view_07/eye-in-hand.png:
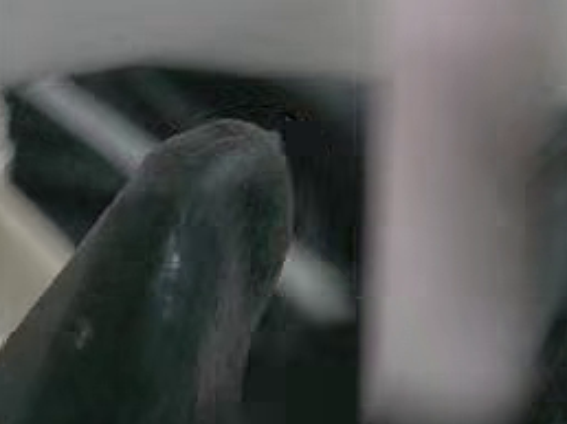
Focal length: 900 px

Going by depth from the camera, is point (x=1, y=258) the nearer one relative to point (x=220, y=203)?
no
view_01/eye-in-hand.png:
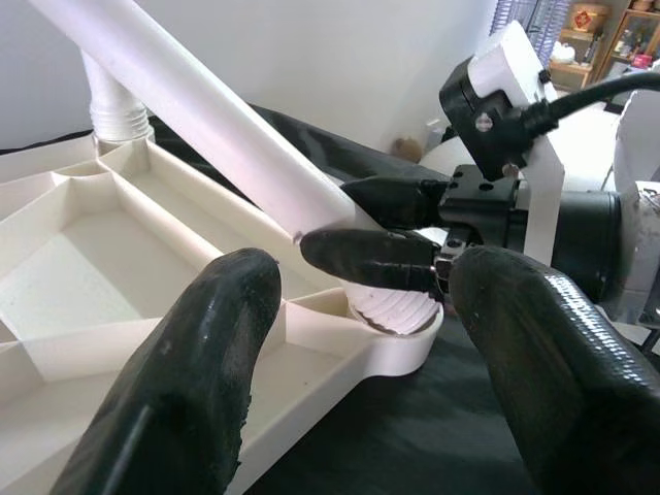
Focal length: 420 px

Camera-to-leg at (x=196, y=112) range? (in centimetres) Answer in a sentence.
Seen from the camera, the leg at (x=196, y=112) lies at a depth of 20 centimeters.
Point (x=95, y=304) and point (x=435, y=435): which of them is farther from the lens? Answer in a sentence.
From the camera's viewpoint, the farther of point (x=95, y=304) and point (x=435, y=435) is point (x=95, y=304).
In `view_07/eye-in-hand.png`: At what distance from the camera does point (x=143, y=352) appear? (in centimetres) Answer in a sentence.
The camera sees point (x=143, y=352) at a depth of 6 centimeters.
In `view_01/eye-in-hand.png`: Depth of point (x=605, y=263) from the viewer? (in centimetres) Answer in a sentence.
The estimated depth of point (x=605, y=263) from the camera is 16 centimeters.
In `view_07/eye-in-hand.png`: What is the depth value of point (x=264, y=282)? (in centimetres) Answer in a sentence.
In camera coordinates, point (x=264, y=282) has a depth of 10 centimeters.
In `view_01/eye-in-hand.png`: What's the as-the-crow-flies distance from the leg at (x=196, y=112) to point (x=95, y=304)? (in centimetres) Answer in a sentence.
Point (x=95, y=304) lies at a distance from the leg at (x=196, y=112) of about 13 centimeters.
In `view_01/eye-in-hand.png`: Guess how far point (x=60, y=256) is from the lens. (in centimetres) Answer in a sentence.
The camera is separated from point (x=60, y=256) by 27 centimeters.
